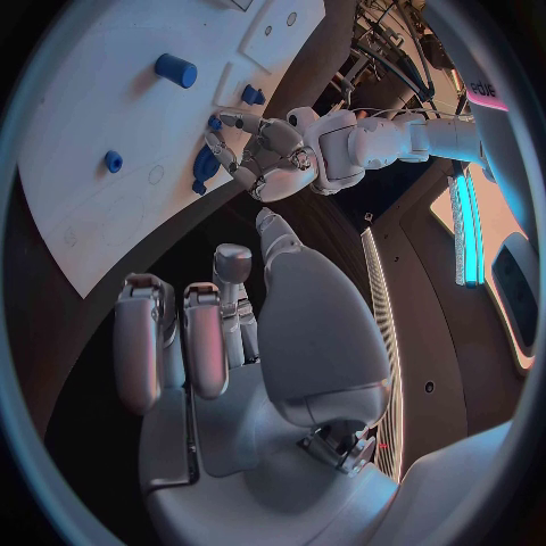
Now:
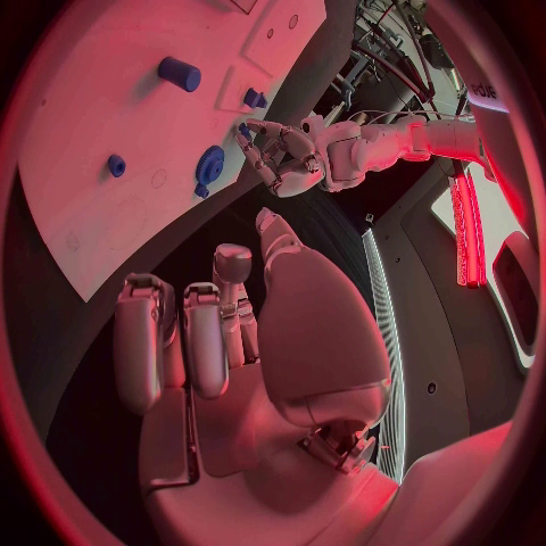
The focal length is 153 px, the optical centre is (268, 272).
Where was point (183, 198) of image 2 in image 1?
[181, 195]
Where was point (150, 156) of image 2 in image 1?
[147, 152]
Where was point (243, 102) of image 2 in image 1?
[241, 99]
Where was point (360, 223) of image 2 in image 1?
[359, 222]
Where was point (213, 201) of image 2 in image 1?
[210, 199]
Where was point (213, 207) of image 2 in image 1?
[211, 204]
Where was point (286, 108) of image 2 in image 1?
[284, 106]
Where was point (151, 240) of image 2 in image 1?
[149, 237]
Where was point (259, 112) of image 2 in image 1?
[257, 108]
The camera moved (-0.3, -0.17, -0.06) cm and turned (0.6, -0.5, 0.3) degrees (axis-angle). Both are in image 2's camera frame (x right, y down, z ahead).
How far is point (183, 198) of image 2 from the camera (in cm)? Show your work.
Match in image 1: (181, 195)
Lens distortion: too large to triangulate
Depth by eye ≈ 23.0 cm
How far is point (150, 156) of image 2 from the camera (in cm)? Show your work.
Match in image 1: (147, 152)
Lens distortion: too large to triangulate
Depth by eye ≈ 11.9 cm
